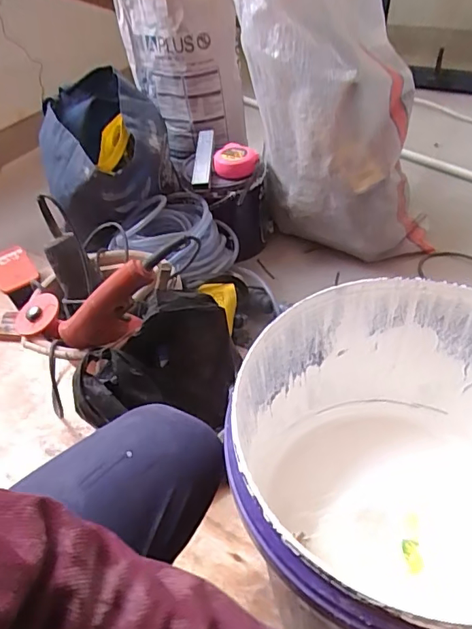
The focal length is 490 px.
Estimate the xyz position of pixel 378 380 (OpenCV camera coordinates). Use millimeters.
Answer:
(168, 78, 581)

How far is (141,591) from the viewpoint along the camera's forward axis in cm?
27.7

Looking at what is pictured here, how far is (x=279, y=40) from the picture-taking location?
0.85 metres

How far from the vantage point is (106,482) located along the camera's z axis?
39.9 cm

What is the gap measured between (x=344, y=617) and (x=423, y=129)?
51.88 inches

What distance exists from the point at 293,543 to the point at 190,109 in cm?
98.1

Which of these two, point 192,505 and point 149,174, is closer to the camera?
point 192,505

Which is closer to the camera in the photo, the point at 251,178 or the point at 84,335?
the point at 84,335

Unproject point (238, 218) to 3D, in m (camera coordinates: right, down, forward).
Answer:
(0.005, -0.204, 1.042)

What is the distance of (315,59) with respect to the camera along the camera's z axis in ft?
2.84

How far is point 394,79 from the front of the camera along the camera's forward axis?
84.1 cm

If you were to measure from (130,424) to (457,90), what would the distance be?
4.382ft

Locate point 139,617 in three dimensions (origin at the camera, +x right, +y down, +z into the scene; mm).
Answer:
(-53, 166, 269)

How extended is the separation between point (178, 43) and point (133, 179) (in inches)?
11.89

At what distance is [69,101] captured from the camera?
101.9 cm

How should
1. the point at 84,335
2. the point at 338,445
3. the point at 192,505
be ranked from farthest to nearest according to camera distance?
the point at 84,335, the point at 338,445, the point at 192,505

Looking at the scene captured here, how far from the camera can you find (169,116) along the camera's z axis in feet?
3.59

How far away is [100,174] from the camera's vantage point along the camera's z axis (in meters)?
0.84

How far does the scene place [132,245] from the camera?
0.90 meters

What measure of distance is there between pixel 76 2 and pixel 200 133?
35.2cm

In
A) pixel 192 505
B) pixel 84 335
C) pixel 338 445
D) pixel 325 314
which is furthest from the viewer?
pixel 84 335

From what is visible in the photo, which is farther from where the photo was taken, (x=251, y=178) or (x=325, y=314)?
(x=251, y=178)

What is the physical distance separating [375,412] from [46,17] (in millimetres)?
954
